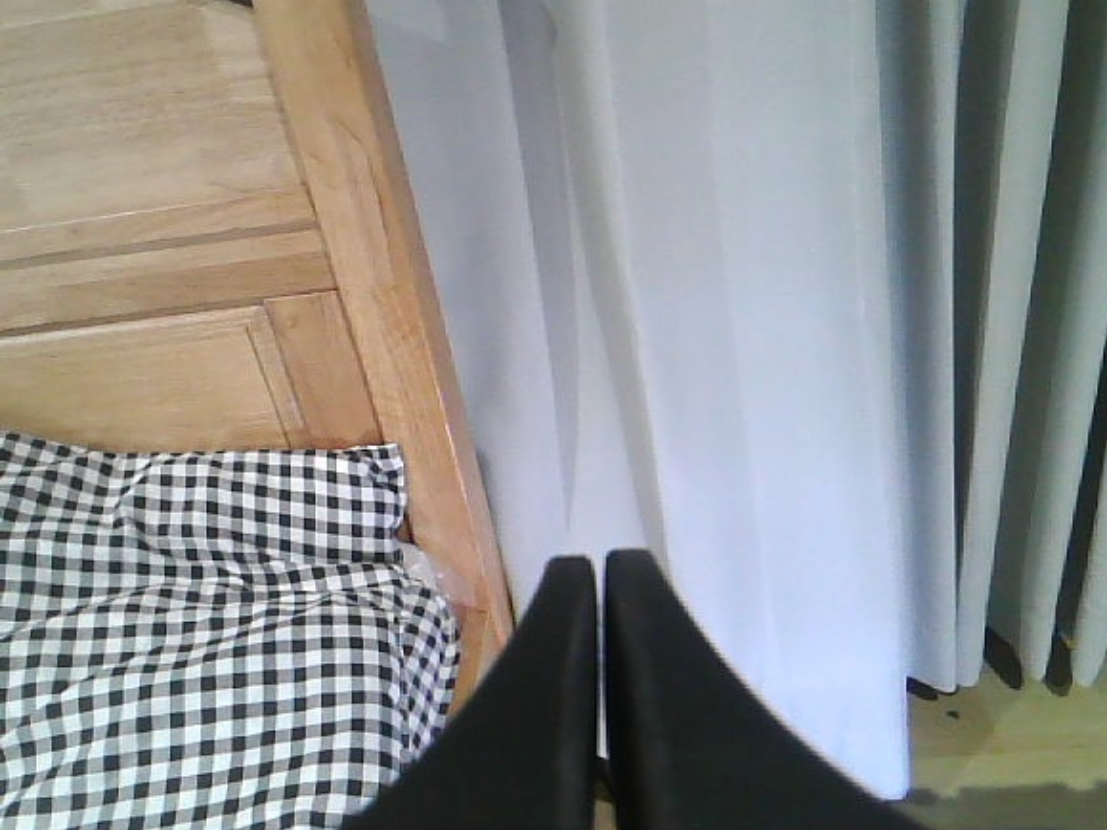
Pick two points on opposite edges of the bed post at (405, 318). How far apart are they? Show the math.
True size ≈ 7.5 cm
Edges: (353, 331), (438, 310)
Apparent size = √((438 − 353)² + (331 − 310)²) = 88 px
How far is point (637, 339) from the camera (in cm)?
82.8
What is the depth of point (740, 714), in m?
0.081
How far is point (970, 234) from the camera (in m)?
0.951
